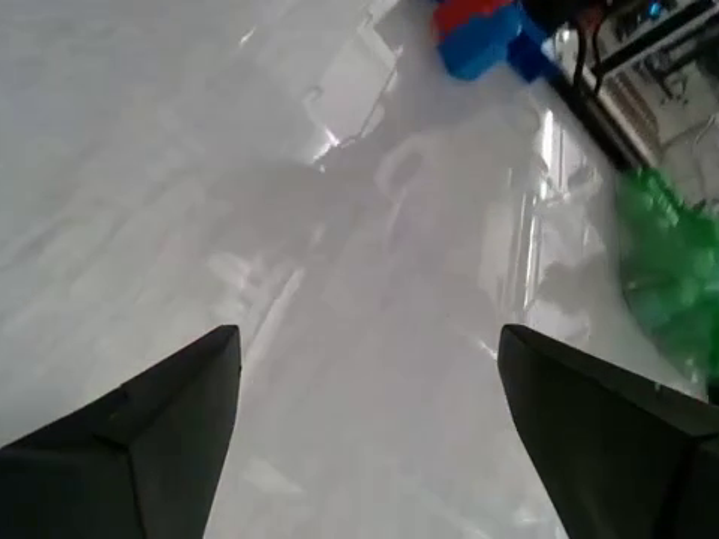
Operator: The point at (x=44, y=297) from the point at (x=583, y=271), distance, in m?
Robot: Around 0.415m, point to point.
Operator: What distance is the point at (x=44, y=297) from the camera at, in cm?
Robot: The depth is 14.5cm.
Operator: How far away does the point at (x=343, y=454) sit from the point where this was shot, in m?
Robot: It's 0.200m away.
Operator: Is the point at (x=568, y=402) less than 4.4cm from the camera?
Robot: No
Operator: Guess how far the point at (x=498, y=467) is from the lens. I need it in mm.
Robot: Its depth is about 262mm.
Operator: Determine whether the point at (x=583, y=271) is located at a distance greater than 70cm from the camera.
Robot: No
